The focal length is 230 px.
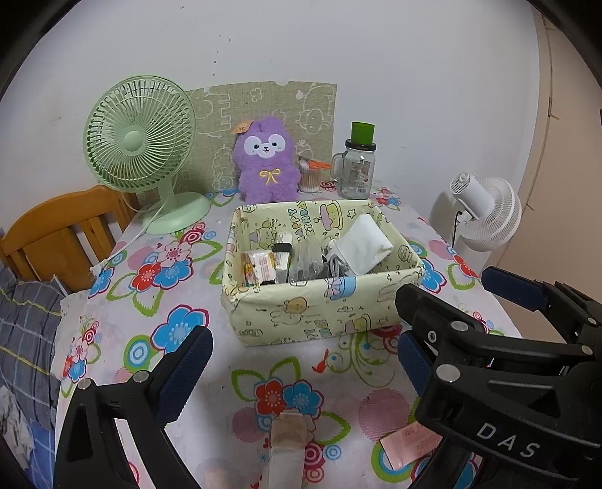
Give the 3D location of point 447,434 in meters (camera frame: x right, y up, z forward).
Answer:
(0.043, -0.051, 0.044)

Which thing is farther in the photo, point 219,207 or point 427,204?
point 427,204

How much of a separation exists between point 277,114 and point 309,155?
0.463ft

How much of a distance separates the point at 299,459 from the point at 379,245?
0.237 meters

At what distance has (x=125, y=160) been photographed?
0.263m

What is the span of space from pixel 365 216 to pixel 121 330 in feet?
1.224

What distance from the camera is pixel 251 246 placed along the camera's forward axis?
12.76 inches

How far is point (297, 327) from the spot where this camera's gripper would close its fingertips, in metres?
0.097

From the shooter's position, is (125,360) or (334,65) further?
(334,65)

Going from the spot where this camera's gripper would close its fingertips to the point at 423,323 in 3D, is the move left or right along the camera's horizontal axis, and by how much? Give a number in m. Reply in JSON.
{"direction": "right", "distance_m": 0.049}

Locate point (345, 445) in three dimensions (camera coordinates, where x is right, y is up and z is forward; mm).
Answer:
(39, -169, 164)

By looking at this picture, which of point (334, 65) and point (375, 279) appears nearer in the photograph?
point (375, 279)

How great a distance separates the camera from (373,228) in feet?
0.898

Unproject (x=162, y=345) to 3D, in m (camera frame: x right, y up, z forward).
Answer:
(-0.173, -0.101, 0.233)

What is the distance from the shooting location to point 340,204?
12.13 inches

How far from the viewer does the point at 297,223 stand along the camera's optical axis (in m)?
0.311

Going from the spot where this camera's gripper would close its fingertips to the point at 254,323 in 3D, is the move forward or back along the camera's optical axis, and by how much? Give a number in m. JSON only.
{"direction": "forward", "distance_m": 0.073}

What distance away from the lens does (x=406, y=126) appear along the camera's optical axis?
552 millimetres

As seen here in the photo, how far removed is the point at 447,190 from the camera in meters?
0.732

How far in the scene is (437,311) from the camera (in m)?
0.084

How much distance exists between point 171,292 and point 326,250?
240 millimetres

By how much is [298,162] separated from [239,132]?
0.568 ft

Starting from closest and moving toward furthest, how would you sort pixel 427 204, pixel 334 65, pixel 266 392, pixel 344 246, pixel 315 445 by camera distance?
pixel 315 445
pixel 266 392
pixel 344 246
pixel 334 65
pixel 427 204

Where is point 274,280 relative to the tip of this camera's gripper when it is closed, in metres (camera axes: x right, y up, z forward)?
(-0.029, 0.017, 0.103)

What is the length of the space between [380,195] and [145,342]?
59.0 cm

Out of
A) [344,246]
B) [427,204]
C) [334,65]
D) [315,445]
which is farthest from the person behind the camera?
[427,204]

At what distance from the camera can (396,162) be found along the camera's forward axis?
628mm
